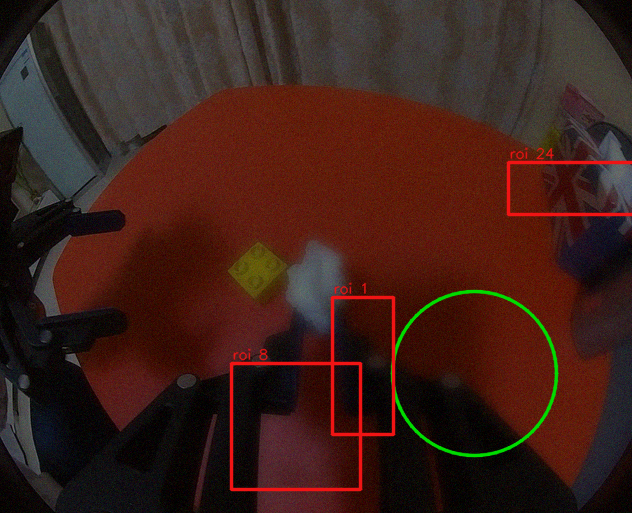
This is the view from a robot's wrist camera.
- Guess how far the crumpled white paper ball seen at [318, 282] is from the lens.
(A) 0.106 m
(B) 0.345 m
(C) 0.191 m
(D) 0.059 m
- A
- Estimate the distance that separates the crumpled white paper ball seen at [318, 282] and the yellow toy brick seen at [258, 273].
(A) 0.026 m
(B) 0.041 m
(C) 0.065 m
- C
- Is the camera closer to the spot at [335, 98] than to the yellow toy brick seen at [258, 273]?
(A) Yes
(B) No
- B
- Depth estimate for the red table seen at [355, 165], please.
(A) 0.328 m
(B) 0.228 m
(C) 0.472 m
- B
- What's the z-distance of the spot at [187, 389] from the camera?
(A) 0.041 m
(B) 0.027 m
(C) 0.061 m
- C
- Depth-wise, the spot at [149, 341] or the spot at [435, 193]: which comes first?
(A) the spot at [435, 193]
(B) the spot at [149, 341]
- B
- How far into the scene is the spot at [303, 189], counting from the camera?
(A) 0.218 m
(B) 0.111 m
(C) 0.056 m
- A
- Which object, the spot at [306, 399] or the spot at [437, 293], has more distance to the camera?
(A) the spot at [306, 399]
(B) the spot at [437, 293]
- B
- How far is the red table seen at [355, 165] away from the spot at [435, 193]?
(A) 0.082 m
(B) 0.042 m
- A
